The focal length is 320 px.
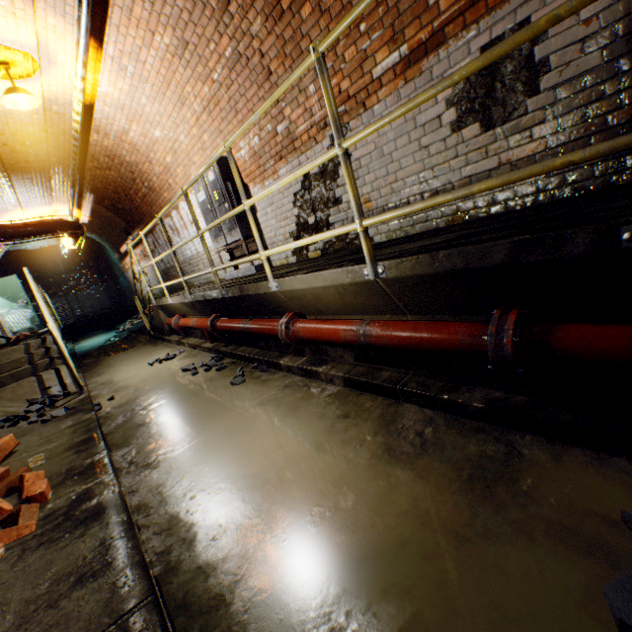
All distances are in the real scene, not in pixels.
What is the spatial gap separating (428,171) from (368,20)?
1.39 m

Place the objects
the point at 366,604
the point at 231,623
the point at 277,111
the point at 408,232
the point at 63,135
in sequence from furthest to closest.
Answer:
the point at 63,135 → the point at 277,111 → the point at 408,232 → the point at 231,623 → the point at 366,604

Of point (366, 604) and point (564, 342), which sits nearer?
point (366, 604)

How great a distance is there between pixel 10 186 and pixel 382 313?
1095cm

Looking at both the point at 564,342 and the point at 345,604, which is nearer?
the point at 345,604

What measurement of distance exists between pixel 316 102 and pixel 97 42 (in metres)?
3.45

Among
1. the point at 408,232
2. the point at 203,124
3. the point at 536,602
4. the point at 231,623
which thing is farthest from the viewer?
the point at 203,124

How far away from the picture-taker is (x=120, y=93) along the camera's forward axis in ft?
17.3

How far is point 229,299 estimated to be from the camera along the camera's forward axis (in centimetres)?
403

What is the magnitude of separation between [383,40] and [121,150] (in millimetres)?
6493

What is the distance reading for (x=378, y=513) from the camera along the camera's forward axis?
143 centimetres

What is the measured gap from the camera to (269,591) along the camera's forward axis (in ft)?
4.11

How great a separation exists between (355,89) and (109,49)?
388 cm

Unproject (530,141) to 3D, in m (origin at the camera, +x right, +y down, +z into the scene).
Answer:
(1.58, -1.28, 2.32)

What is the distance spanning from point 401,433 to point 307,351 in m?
1.51

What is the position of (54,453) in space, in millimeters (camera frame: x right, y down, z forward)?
(-2296, 1211, 2777)

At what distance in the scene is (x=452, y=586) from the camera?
108cm

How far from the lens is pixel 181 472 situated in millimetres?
2199

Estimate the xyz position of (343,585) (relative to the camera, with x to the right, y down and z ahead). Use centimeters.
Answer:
(10, 102, 119)

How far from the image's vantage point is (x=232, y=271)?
6.54 metres

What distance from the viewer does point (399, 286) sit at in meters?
2.02

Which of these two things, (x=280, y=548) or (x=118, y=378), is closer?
(x=280, y=548)

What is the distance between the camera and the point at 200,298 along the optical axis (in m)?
4.71
